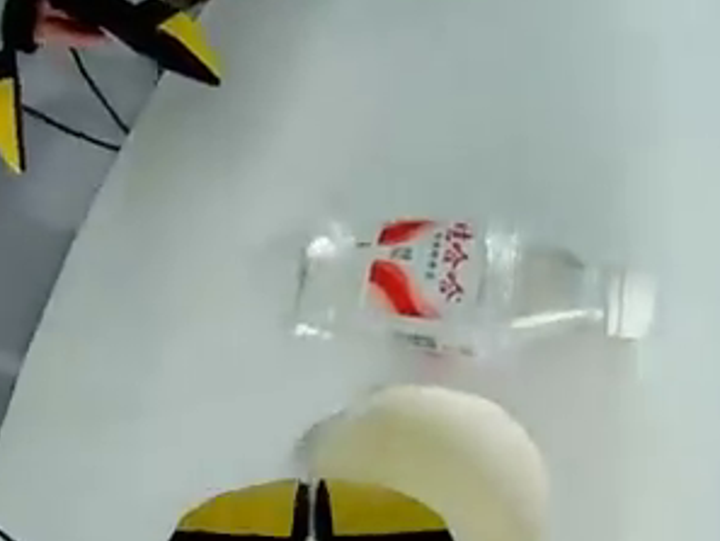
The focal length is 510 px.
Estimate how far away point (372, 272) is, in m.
0.20
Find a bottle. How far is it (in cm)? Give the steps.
Location: (454, 287)
Edge pixels: (473, 355), (478, 222)
Size in the image = sqrt((478 - 473)**2 + (355 - 222)**2) = 133 px
True size ~ 5.1 cm
Depth = focal length * true size / size in the image = 510 * 5.1 / 133 = 19.6 cm
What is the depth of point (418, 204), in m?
0.27
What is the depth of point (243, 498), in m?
0.10
